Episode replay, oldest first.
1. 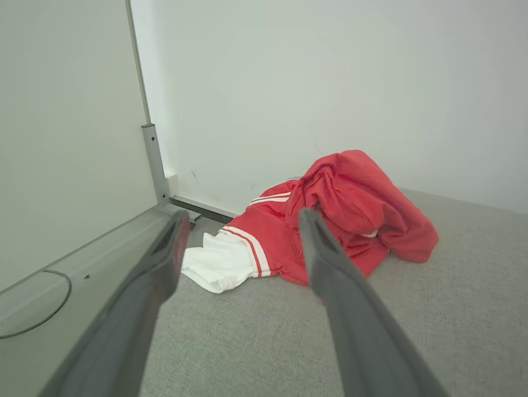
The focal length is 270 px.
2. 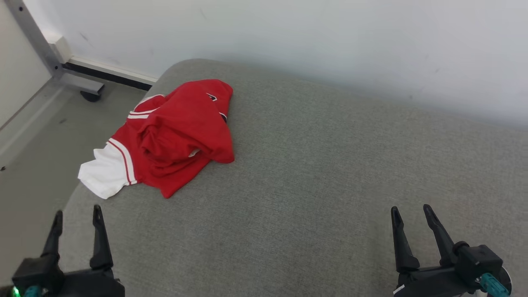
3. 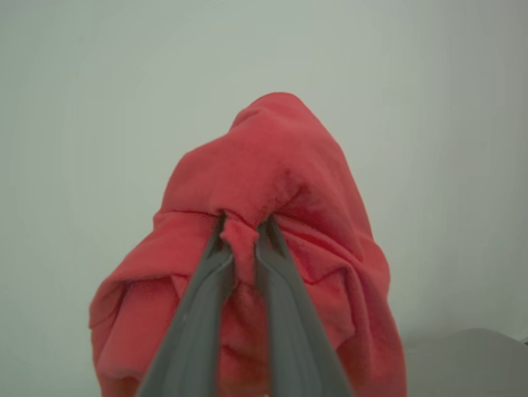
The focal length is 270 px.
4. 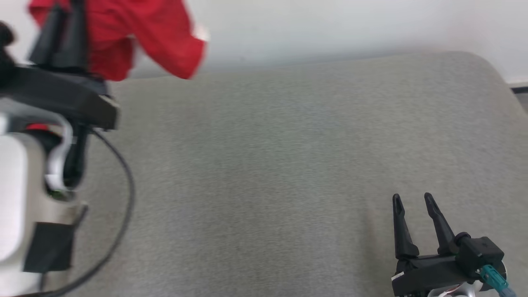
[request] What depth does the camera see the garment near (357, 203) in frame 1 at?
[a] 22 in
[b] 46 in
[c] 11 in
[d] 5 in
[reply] [c] 11 in
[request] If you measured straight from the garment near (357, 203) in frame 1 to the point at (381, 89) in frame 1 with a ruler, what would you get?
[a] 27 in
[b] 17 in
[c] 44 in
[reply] [b] 17 in
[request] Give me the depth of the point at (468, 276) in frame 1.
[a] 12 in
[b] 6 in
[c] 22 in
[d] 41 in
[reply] [a] 12 in
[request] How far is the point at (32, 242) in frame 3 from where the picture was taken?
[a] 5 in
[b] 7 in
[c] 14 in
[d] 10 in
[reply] [c] 14 in
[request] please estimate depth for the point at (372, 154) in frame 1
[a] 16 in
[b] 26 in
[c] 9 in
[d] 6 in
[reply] [b] 26 in
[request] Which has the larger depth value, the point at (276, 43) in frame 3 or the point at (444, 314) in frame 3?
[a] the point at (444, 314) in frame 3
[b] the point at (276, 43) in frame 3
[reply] [a] the point at (444, 314) in frame 3
